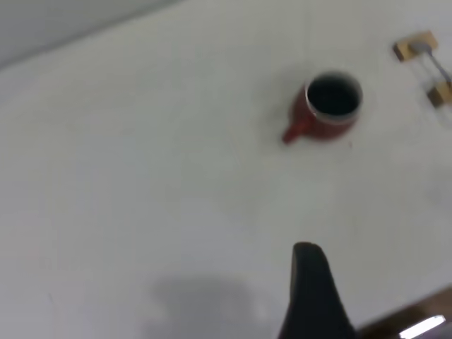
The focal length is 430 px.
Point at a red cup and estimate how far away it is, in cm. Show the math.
Location: (327, 105)
Edge pixels: (317, 137), (337, 71)
Apparent size = √((337 − 317)² + (137 − 71)²) = 69 px
Real size ≈ 9.6 cm
Distance from the camera = focal length × real size ÷ apparent size = 430 × 9.6 ÷ 69 = 59.8 cm
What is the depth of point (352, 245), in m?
0.612
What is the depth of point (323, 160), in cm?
64.1
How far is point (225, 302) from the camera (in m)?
0.595
